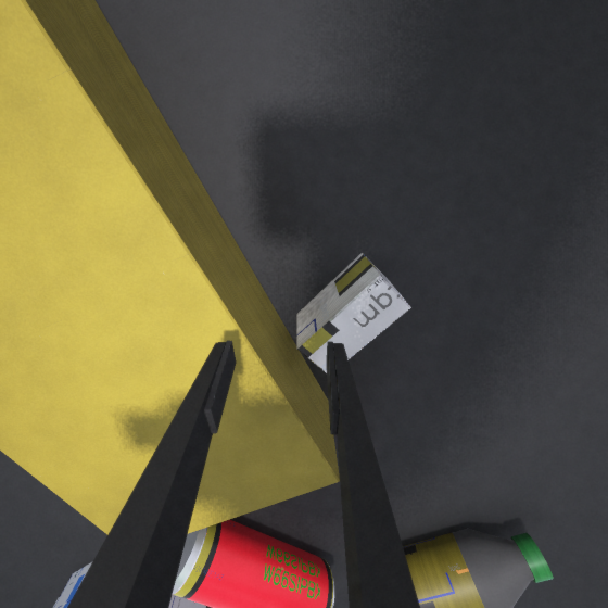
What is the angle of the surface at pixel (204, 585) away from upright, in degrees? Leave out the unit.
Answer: 65
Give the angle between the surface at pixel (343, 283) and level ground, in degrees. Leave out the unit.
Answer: 90
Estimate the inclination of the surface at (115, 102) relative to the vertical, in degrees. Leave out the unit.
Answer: 0
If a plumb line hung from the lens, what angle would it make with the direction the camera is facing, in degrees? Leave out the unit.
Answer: 24
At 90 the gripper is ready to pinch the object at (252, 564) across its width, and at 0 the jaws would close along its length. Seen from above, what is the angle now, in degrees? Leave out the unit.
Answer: 37
